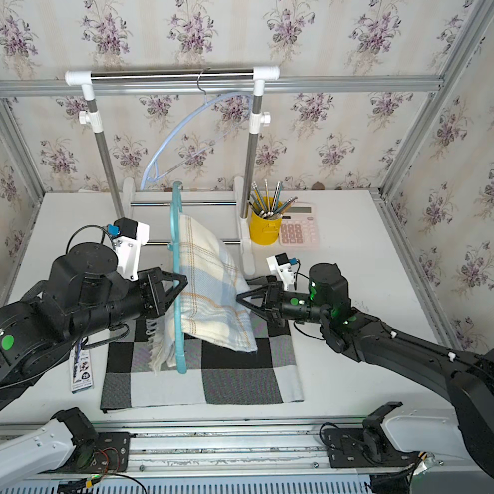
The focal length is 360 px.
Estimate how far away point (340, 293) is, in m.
0.653
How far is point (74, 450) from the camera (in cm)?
62.4
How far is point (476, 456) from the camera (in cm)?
45.1
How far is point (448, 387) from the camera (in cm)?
44.8
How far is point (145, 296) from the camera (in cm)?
50.1
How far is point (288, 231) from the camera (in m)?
1.102
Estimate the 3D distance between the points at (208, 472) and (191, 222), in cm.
50.3
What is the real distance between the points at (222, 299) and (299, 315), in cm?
15.5
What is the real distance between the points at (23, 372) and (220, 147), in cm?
89.8
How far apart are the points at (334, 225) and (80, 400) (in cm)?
85.4
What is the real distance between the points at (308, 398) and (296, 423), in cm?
6.3
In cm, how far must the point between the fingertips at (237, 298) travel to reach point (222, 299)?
6.3
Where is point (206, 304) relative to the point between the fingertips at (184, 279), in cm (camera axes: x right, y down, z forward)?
3.7, 5.8, 8.5
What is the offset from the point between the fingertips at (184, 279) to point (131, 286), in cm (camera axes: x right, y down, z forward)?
-6.8, -0.4, -9.0
